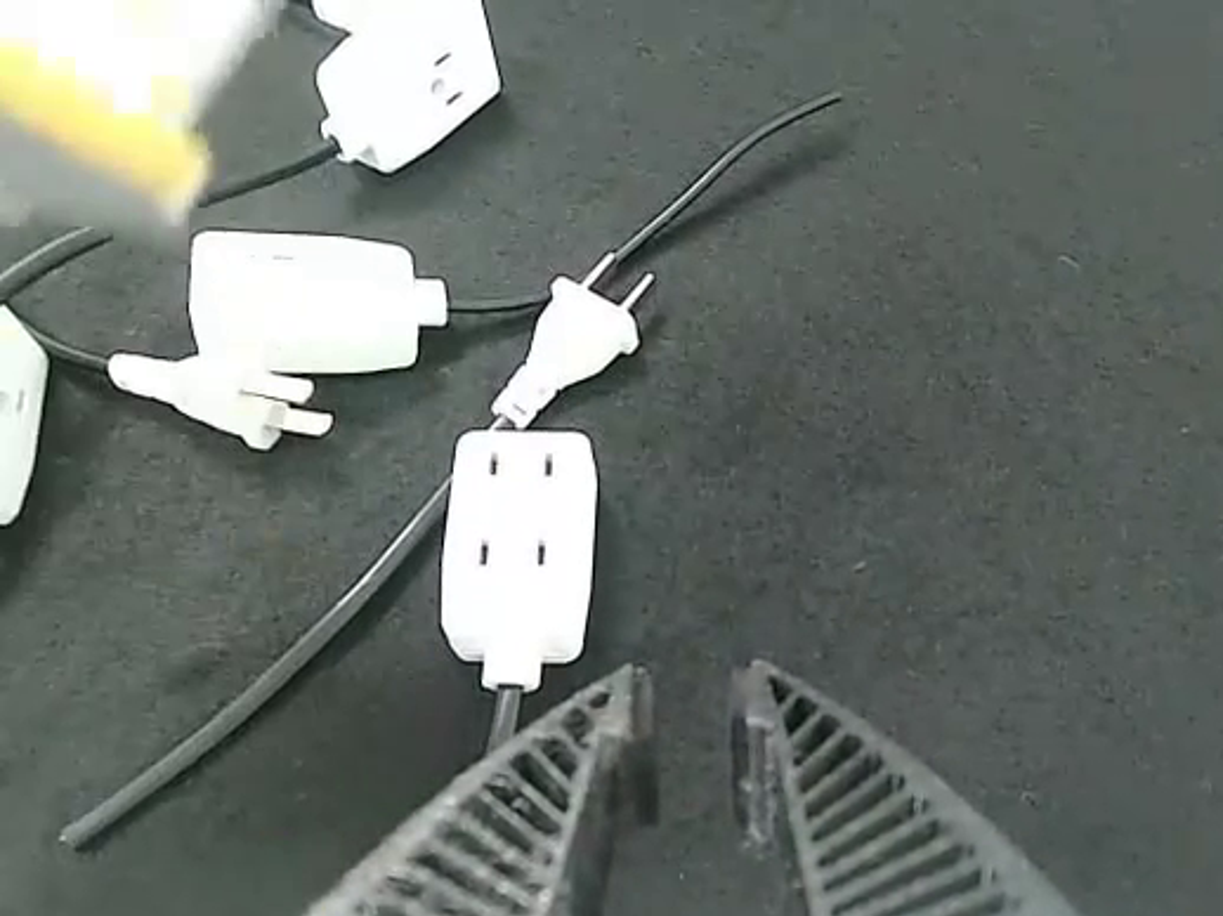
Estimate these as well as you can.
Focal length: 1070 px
| the white adapter at (515,560) width across | 0.030 metres |
| length (the white adapter at (515,560)) | 0.055 metres |
| the white adapter at (515,560) z-depth | 0.222 metres |
| camera-to-small plug at (249,402) distance | 0.243 metres |
